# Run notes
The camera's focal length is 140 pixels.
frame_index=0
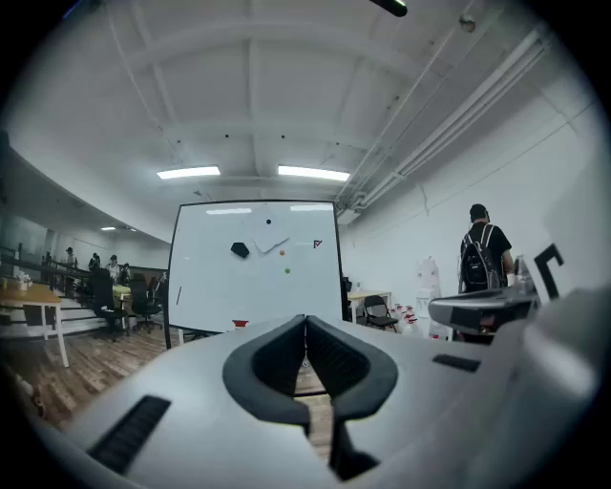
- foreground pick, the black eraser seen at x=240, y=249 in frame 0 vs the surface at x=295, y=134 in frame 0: The black eraser seen at x=240, y=249 in frame 0.
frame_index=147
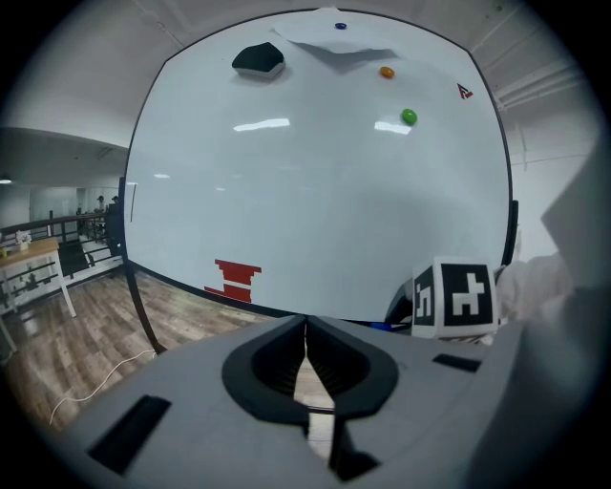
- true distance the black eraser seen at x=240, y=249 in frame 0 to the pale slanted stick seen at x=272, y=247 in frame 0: 21 centimeters.
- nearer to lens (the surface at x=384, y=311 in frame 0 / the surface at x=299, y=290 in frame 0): The surface at x=299, y=290 in frame 0.
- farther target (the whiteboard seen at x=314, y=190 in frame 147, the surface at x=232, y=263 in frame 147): The surface at x=232, y=263 in frame 147.
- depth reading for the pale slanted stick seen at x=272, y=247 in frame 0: 92 centimeters.
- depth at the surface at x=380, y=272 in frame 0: 334 centimeters.
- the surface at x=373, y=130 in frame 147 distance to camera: 19 centimeters.
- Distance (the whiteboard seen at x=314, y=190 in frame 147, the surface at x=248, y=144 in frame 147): 15 centimeters.
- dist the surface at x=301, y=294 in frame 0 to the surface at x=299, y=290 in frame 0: 3 centimeters.
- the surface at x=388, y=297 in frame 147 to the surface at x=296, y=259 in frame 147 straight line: 18 centimeters.
